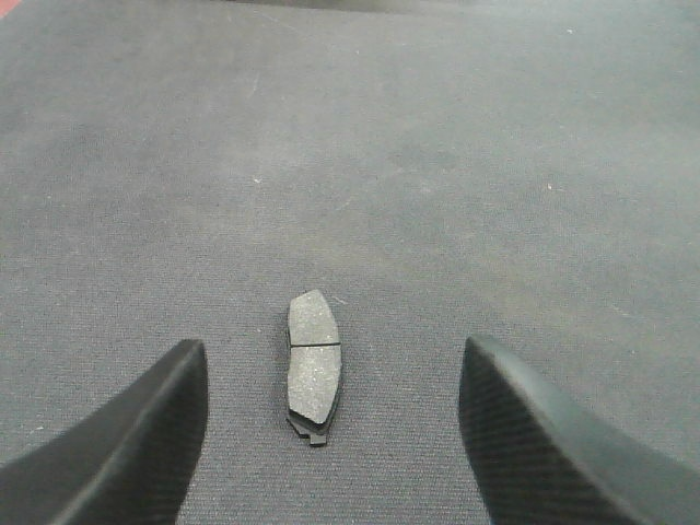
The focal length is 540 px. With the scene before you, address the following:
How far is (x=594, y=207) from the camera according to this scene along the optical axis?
49.5 cm

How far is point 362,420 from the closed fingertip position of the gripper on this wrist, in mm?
223

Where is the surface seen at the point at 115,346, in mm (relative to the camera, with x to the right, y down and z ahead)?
(-144, 70, 354)

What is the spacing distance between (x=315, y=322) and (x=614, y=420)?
19.7cm

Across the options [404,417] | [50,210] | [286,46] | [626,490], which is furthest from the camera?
[286,46]

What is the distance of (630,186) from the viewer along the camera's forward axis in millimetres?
523

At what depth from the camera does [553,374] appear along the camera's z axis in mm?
360

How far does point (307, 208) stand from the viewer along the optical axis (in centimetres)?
46.8

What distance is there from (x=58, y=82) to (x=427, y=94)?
41.3 centimetres

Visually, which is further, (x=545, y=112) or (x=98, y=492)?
(x=545, y=112)

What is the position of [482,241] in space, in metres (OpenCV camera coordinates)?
(0.122, 0.002, 0.452)

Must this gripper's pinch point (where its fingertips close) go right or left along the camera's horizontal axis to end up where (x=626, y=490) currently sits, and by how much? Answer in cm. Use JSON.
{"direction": "right", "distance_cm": 3.5}

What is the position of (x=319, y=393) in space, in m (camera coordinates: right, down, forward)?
(-0.010, 0.093, 0.325)

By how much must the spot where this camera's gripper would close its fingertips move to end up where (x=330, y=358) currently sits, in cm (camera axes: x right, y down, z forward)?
(-0.4, 4.6, 22.2)

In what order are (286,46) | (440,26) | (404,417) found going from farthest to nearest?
(440,26)
(286,46)
(404,417)

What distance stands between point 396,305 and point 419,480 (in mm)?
125

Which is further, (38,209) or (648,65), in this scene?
(648,65)

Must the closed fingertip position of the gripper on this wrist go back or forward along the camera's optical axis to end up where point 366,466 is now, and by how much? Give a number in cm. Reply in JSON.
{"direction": "forward", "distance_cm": 18.8}

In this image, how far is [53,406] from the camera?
1.056ft

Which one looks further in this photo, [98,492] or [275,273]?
[275,273]

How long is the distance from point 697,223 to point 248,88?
0.471 meters

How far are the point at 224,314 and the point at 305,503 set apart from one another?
139 mm

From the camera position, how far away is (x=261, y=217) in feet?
1.494

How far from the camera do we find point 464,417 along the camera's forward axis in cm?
11.6

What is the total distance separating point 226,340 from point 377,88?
390 mm

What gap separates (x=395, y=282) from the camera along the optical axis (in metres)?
0.411

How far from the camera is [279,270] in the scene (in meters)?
0.413
